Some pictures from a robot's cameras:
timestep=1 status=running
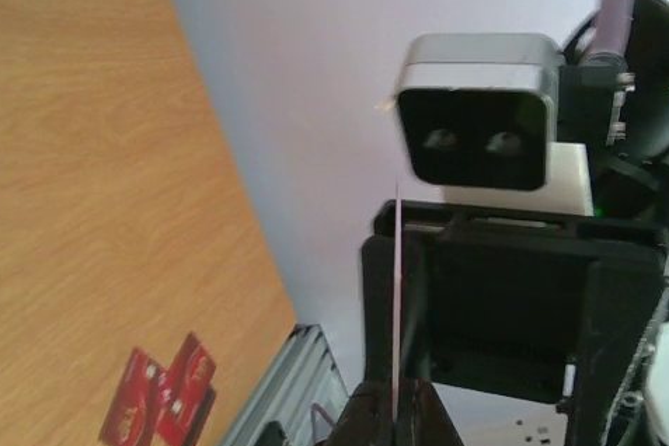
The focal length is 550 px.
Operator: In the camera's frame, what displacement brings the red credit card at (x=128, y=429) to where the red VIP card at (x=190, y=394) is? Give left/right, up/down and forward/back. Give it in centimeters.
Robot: 2.0cm right, then 0.1cm up, then 8.5cm forward.
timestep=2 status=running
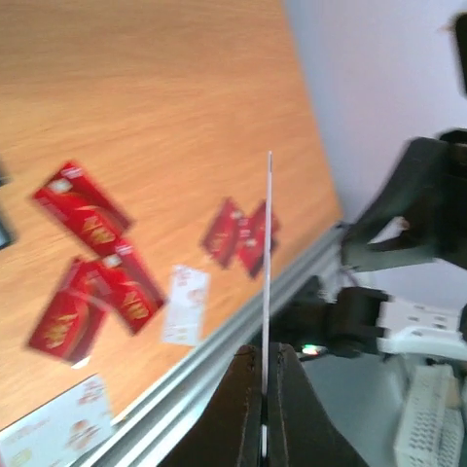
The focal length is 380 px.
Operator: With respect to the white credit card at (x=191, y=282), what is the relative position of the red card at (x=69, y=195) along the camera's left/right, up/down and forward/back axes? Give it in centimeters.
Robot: 9.0cm left, then 9.2cm up, then 10.2cm back.
